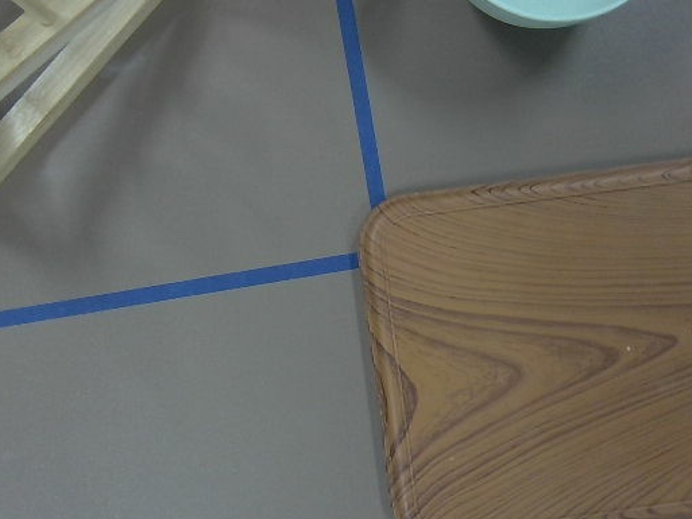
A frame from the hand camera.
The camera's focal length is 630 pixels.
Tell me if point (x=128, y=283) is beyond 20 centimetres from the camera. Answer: Yes.
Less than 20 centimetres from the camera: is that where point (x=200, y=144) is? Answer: No.
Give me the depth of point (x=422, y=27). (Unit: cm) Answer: 39.4
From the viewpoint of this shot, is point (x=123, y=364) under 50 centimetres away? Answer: Yes.
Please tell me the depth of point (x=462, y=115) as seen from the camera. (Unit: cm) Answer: 39.4
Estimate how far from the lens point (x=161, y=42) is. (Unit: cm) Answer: 38.9
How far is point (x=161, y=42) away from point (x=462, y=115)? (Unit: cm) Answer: 19.4
